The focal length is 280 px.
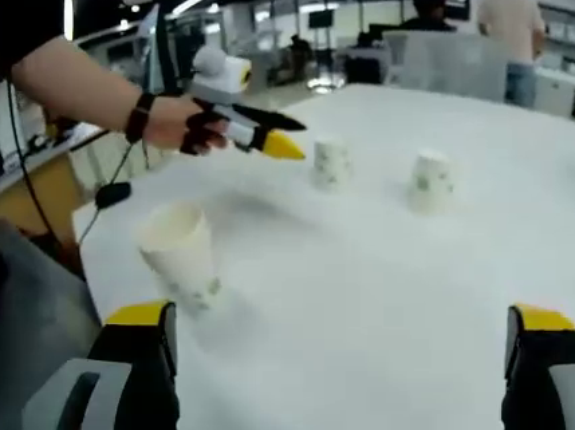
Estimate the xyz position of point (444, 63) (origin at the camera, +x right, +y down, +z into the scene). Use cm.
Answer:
(60.5, -59.8, 88.3)

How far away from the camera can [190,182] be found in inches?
21.94

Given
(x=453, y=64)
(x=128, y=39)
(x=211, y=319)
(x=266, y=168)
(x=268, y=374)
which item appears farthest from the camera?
(x=128, y=39)

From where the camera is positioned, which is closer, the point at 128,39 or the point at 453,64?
the point at 453,64

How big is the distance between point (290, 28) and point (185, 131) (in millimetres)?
5794

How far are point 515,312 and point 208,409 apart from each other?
0.768ft

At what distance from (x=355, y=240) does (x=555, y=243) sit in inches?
10.80

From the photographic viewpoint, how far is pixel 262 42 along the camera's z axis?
488.5 centimetres

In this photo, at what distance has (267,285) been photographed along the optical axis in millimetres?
308

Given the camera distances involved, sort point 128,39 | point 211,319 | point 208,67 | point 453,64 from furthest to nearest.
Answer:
point 128,39
point 453,64
point 208,67
point 211,319

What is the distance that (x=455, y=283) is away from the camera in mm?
254

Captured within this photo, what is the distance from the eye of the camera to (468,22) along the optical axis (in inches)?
78.47

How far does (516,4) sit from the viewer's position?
117.2 cm

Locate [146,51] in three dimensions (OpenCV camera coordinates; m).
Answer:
(-0.393, -0.405, 0.593)

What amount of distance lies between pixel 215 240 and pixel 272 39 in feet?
18.789

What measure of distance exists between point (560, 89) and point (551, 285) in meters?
2.652

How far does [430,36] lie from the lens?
88.2 centimetres

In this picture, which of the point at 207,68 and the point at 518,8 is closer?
the point at 207,68

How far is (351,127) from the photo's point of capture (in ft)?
2.245

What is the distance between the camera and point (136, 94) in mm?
316

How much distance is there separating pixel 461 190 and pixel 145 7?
642.7 centimetres

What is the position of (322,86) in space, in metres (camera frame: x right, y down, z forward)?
(0.542, -2.172, 4.445)

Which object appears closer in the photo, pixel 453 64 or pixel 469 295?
pixel 469 295
